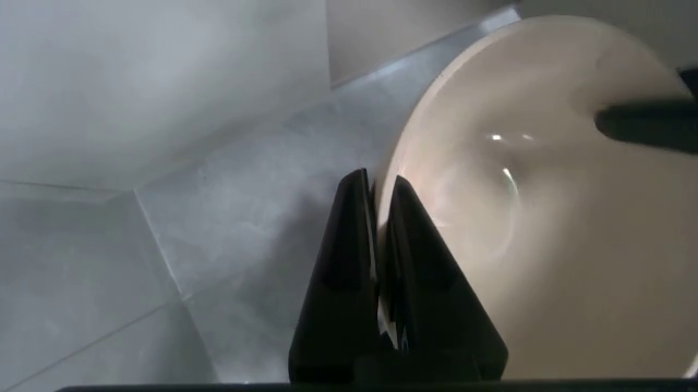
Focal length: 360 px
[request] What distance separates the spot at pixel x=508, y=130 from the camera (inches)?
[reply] Depth: 6.4 in.
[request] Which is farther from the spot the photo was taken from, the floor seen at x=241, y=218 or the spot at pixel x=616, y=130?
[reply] The floor seen at x=241, y=218 sits farther back.
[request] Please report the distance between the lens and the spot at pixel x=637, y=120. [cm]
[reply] The camera is 13.4 cm from the spot at pixel x=637, y=120.
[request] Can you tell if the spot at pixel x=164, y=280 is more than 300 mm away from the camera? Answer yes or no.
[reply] Yes.
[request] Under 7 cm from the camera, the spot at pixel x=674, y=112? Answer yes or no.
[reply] No.
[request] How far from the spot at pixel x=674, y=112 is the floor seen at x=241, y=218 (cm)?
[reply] About 66.1 cm, straight-line.
